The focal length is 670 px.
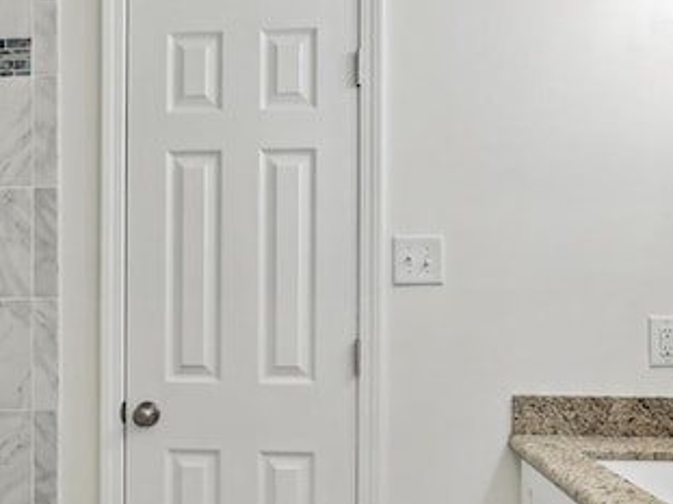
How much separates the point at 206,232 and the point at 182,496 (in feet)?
2.27

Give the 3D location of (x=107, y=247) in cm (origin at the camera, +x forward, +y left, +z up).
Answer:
(173, 61, 1)

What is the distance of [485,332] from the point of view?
5.70 ft

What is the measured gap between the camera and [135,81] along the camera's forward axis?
70.2 inches

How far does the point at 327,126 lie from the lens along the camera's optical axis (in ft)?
5.79

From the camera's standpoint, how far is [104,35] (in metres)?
1.79

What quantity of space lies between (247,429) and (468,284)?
679mm

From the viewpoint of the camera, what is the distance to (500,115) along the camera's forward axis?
5.84ft

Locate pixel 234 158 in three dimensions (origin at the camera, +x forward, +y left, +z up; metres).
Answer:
(1.76, 0.27, 0.24)

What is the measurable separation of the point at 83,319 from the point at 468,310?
1.01m

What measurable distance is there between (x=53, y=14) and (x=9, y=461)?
1.20m

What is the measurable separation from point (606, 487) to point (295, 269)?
88 centimetres

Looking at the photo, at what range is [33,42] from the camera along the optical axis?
179 cm

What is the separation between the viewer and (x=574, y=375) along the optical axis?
173 centimetres

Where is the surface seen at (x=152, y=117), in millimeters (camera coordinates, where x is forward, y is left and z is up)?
(1774, 490, 350)

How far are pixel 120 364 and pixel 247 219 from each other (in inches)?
20.0

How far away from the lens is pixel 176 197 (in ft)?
5.77

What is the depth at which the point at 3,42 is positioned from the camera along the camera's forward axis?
1.79 metres
